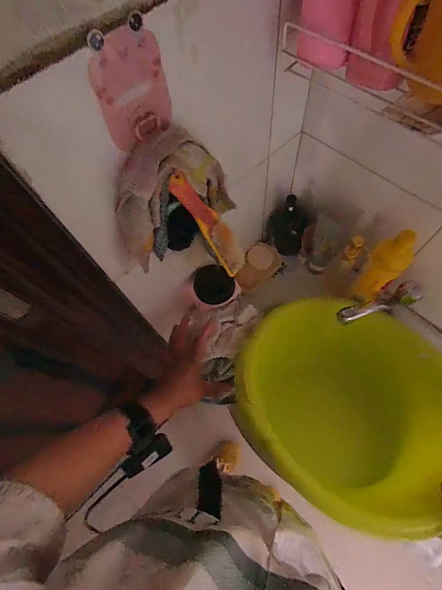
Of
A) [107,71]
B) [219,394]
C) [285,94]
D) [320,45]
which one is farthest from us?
[219,394]

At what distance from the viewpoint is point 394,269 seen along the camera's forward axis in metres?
0.49

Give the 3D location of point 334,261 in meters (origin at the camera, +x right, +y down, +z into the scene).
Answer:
(0.230, -0.067, 0.603)

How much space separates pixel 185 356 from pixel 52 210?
1.004 ft

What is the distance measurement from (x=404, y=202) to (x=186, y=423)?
98.8 cm

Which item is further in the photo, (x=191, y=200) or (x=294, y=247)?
(x=294, y=247)

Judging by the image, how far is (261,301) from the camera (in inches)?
27.64

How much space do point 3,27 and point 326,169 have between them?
1.576ft

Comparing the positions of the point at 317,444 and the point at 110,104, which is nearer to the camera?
the point at 110,104

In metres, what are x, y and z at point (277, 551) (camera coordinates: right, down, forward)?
(0.057, 0.258, 0.299)

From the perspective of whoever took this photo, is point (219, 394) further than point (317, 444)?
No

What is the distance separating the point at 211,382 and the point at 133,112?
0.44 metres

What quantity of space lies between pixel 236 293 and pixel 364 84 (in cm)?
35.7

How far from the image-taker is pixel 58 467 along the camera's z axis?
1.150 ft

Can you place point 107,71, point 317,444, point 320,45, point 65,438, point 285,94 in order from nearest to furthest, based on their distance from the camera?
point 107,71 < point 320,45 < point 65,438 < point 285,94 < point 317,444

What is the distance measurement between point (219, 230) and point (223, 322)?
0.21 metres

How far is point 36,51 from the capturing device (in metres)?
0.21

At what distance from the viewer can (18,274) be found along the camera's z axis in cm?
32.4

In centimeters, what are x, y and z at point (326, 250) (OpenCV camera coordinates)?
(21.3, -9.0, 60.7)

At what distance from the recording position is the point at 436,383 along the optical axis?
0.52 metres

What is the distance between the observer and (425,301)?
1.899 ft

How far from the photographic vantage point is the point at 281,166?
0.56 m

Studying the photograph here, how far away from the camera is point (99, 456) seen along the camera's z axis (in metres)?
0.38
